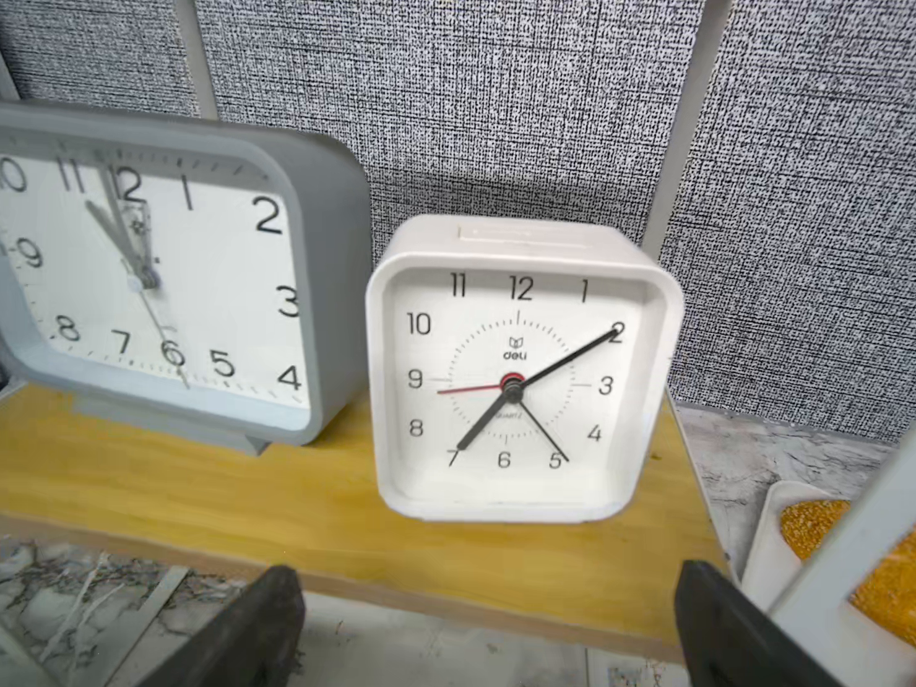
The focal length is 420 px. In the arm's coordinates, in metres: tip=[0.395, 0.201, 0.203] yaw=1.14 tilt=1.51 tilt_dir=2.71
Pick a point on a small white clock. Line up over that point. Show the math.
Small white clock: pixel (526, 317)
Going straight down, the gripper lands at: (485, 668)
Offset right in the image ≈ 0.007 m
Offset up in the image ≈ 0.047 m
Image right, in the arm's axes = (cos(yaw), sin(yaw)) = (cos(1.14), sin(1.14)) = (0.418, 0.909)
Image up, in the arm's axes = (-sin(yaw), cos(yaw)) = (-0.909, 0.418)
Move = offset right × image right + offset up × image up = 0.007 × (0.418, 0.909) + 0.047 × (-0.909, 0.418) = (-0.040, 0.026) m
Target = tip + move = (0.395, 0.201) + (-0.040, 0.026) = (0.355, 0.227) m
Distance to move = √((-0.040)² + 0.026²) = 0.048 m
Already lined up (within 0.02 m)? 0.048 ≥ 0.02, so no
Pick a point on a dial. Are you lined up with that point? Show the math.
Dial: pixel (146, 237)
Going straight down, the gripper lands at: (485, 668)
Offset right in the image ≈ -0.120 m
Offset up in the image ≈ 0.081 m
Image right, in the arm's axes = (cos(yaw), sin(yaw)) = (cos(1.14), sin(1.14)) = (0.418, 0.909)
Image up, in the arm's axes = (-sin(yaw), cos(yaw)) = (-0.909, 0.418)
Move = offset right × image right + offset up × image up = -0.120 × (0.418, 0.909) + 0.081 × (-0.909, 0.418) = (-0.124, -0.075) m
Target = tip + move = (0.395, 0.201) + (-0.124, -0.075) = (0.271, 0.126) m
Distance to move = √((-0.124)² + (-0.075)²) = 0.145 m
Lined up (within 0.02 m)? 0.145 ≥ 0.02, so no
